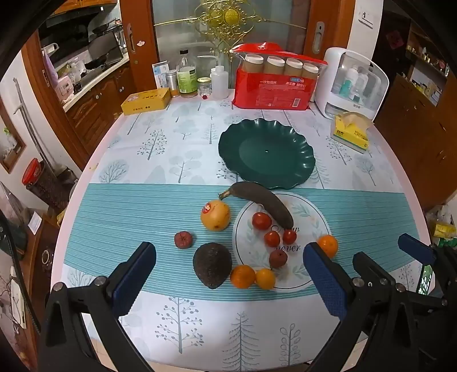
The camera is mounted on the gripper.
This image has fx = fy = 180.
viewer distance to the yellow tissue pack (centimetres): 43.4
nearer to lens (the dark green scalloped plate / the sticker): sticker
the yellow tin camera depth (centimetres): 52.2
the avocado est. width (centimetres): 6.3
